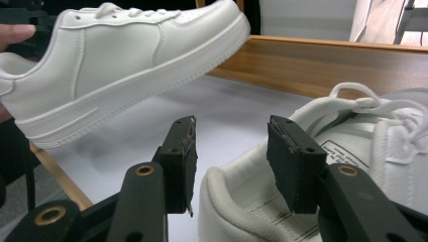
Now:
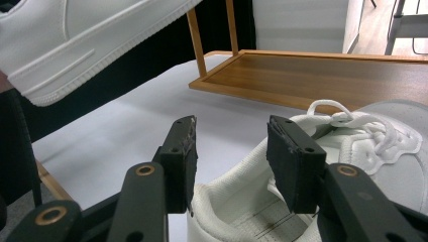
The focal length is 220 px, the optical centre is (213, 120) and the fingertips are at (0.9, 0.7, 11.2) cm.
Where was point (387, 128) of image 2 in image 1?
[424, 114]
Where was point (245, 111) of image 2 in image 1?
[254, 97]
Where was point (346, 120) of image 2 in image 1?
[369, 107]
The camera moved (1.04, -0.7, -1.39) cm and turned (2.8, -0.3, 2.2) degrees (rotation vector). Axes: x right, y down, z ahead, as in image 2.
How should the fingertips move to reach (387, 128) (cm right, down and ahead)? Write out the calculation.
Match in image 1: (424, 114)
Lens distortion: small
Corrected for the turn = (424, 114) rotated by (-2.8, 0.3, -2.2) degrees = (426, 117)
Shift in x = 426 - 387 = 39 px
Pixels from centre = 426 - 213 = 213 px
Depth = (focal length * move right - pixels from centre * move ahead) / shift = (220 * 1.04 - 213 * (-1.39)) / 39 = (228.8 - (-296.07)) / 39 = 524.87 / 39 = 13.5 cm
Right of the camera = (x - centre x) * depth / focal length = (387 - 213) * 13.5 / 220 = 10.7 cm
Down from the camera = (y - centre y) * depth / focal length = (128 - 120) * 13.5 / 220 = 0.5 cm
From the fingertips = (right, down, depth) - fingertips = (10.7, 0.5, 13.5) - (0.9, 0.7, 11.2) = (9.8, -0.2, 2.3) cm
Between the fingers? no
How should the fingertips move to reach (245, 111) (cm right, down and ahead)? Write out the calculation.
Match in image 1: (254, 97)
Lens distortion: small
Corrected for the turn = (254, 97) rotated by (-2.8, 0.3, -2.2) degrees = (254, 106)
Shift in x = 254 - 245 = 9 px, too small to triangulate
Depth: about 37.5 cm
Right of the camera = (x - centre x) * depth / focal length = (245 - 213) * 37.5 / 220 = 5.5 cm
Down from the camera = (y - centre y) * depth / focal length = (111 - 120) * 37.5 / 220 = -1.5 cm
From the fingertips = (right, down, depth) - fingertips = (5.5, -1.5, 37.5) - (0.9, 0.7, 11.2) = (4.6, -2.2, 26.3) cm
Between the fingers? no
